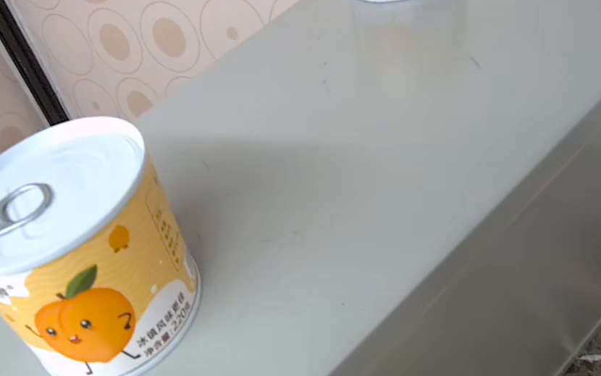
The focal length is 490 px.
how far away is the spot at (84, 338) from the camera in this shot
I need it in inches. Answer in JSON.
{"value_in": 5.9}
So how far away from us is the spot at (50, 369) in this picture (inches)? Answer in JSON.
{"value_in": 6.6}
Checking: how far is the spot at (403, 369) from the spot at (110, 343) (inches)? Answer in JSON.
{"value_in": 4.7}
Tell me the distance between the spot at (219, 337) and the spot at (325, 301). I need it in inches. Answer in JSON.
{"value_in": 1.6}
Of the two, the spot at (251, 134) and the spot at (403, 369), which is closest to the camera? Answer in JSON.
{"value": "spot at (403, 369)"}
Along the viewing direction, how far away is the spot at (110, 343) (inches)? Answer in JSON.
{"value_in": 6.1}
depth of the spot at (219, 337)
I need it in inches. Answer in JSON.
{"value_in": 6.9}
